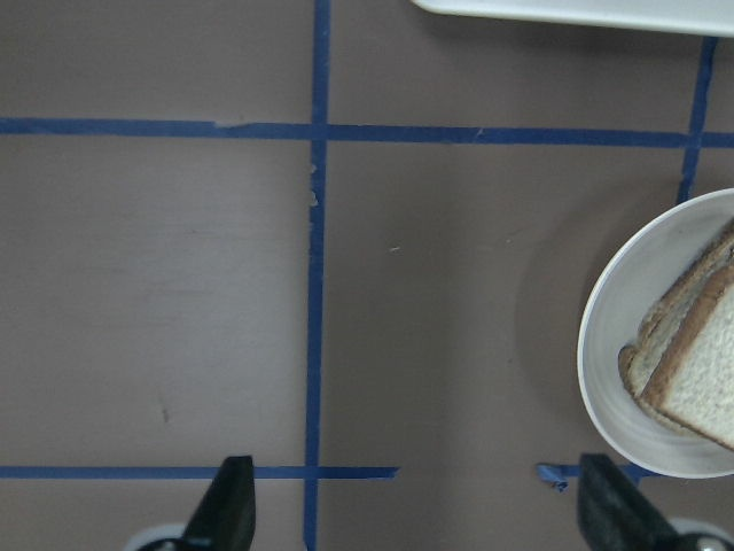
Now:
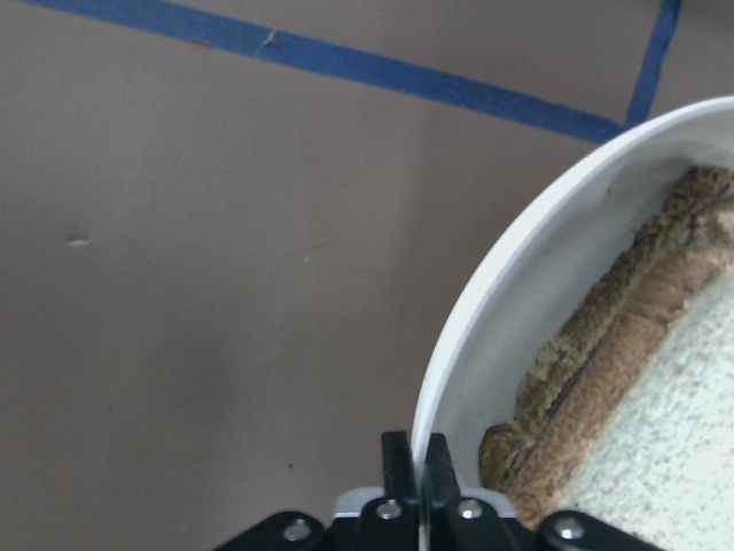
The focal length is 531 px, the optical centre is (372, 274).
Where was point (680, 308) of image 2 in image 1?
out of view
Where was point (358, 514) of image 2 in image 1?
on the gripper
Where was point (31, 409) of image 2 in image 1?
[399, 112]
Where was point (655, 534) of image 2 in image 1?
out of view
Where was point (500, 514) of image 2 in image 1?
on the gripper
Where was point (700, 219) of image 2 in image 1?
out of view
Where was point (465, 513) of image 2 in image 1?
on the gripper
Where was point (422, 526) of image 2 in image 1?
on the gripper
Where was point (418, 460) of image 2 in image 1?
on the gripper
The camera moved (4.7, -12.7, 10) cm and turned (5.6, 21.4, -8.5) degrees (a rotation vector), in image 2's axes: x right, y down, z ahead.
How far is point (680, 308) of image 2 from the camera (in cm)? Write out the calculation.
Match in image 1: out of view, so can't triangulate
Depth ≈ 17.8 cm
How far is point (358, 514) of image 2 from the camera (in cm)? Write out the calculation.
Match in image 1: it moves with the camera, so can't triangulate
Depth ≈ 11.5 cm
